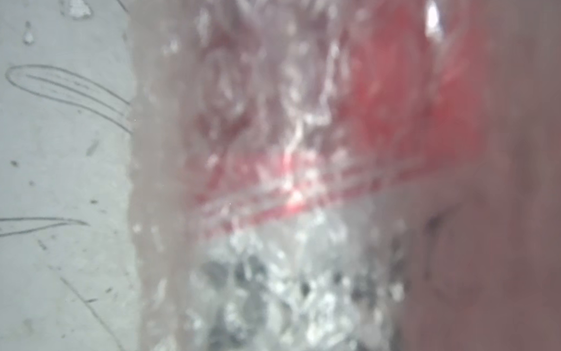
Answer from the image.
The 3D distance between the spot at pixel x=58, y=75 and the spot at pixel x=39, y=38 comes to 0.009 meters.
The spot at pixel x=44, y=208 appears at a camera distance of 0.107 meters.
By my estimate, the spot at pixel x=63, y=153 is 0.107 meters from the camera.
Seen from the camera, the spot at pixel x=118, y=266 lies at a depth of 0.105 meters.
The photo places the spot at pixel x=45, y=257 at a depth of 0.106 meters.
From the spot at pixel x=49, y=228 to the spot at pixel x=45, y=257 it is 0.008 meters.
